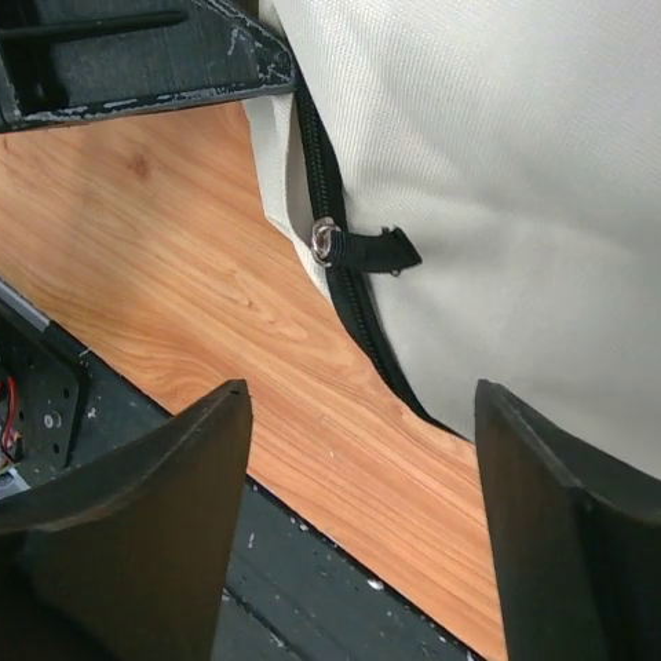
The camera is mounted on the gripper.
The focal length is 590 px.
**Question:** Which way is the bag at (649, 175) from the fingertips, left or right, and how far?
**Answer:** 2.8 in to the right.

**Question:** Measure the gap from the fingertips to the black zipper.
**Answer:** Approximately 2.0 in.

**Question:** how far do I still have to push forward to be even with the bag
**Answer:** Approximately 1.2 in.

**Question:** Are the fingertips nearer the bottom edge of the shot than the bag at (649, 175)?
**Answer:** Yes.

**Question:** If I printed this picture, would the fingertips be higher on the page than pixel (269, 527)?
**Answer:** Yes.

